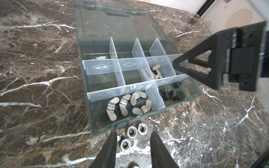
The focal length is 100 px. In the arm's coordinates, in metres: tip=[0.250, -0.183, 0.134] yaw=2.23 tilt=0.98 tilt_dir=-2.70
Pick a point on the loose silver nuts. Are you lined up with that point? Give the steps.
Loose silver nuts: pixel (131, 131)
Going straight down, the gripper lands at: (114, 137)
Offset right in the image ≈ 0.039 m
Offset up in the image ≈ 0.011 m
Image right, in the arm's axes = (cos(yaw), sin(yaw)) = (cos(2.23), sin(2.23)) = (-0.612, 0.790)
Image up, in the arm's axes = (-sin(yaw), cos(yaw)) = (-0.790, -0.612)
Move = offset right × image right + offset up × image up = 0.039 × (-0.612, 0.790) + 0.011 × (-0.790, -0.612) = (-0.033, 0.024) m
Goal = tip + move = (0.250, -0.183) + (-0.033, 0.024) = (0.217, -0.159) m
Length of the move = √((-0.033)² + 0.024²) = 0.041 m
Lined up (within 0.02 m)? 0.041 ≥ 0.02, so no
